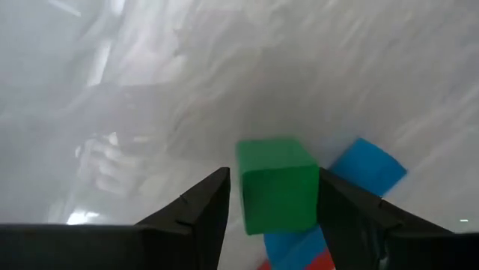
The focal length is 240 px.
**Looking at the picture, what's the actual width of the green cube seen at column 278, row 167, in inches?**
1.2

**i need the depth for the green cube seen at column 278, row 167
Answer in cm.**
8.9

